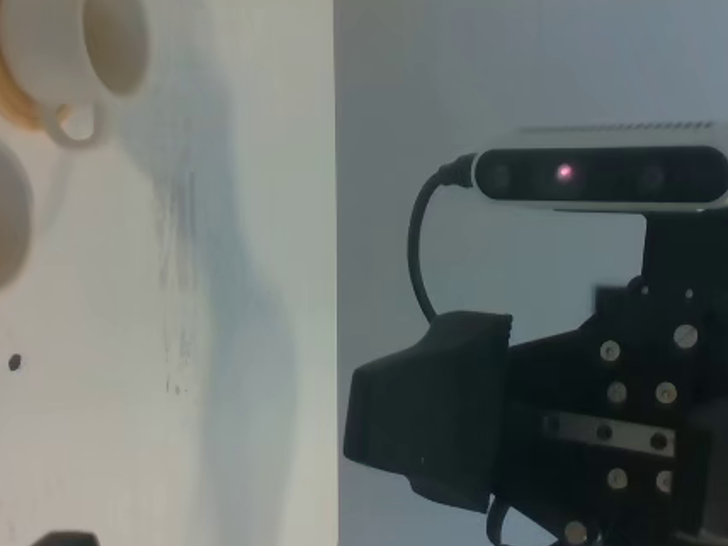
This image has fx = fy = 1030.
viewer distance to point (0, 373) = 411 mm
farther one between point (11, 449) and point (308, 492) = point (308, 492)
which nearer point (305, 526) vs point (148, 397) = point (148, 397)
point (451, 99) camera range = 788 mm
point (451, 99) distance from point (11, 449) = 470 mm
